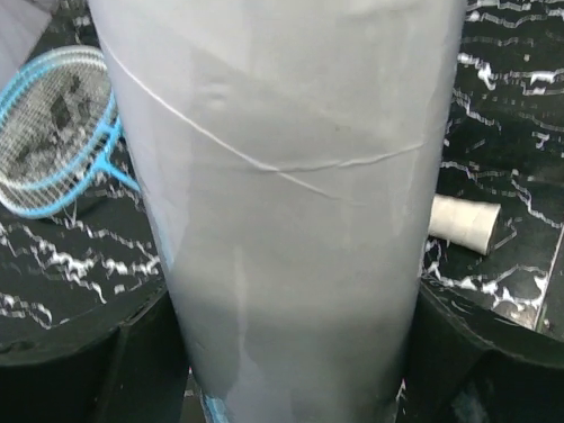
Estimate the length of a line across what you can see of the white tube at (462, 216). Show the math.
True span ≈ 2.7 cm
Edge pixels: (456, 242), (467, 201)
Apparent span = √((467 - 456)² + (242 - 201)²) = 42 px
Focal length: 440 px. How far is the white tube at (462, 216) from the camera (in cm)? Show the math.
Distance = focal length × true span / apparent span = 440 × 2.7 / 42 = 28.3 cm
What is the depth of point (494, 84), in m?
0.33
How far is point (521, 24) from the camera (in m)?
0.34
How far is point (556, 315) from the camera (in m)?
0.26
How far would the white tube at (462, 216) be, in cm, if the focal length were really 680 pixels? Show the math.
Distance = focal length × true span / apparent span = 680 × 2.7 / 42 = 43.7 cm
